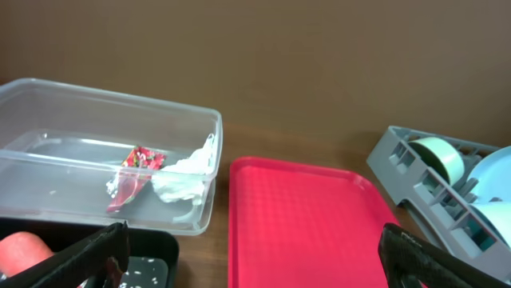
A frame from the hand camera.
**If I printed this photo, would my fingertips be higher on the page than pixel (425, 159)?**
No.

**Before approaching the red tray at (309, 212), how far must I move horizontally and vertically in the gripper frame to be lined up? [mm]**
To line the gripper up with the red tray at (309, 212) in its own frame, it should move 92 millimetres right and 226 millimetres down.

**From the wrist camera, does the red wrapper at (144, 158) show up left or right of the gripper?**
For the red wrapper at (144, 158), it's left.

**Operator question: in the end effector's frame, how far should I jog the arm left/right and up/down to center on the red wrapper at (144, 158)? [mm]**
To center the red wrapper at (144, 158) on the tool axis, the gripper moves 184 millimetres left and 138 millimetres down.

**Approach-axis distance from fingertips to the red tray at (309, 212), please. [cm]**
That'd be 27.6 centimetres.

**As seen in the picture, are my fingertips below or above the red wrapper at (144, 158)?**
The fingertips appear below the red wrapper at (144, 158) in the picture.

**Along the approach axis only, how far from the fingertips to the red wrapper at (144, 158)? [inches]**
That'd be 12.0 inches.

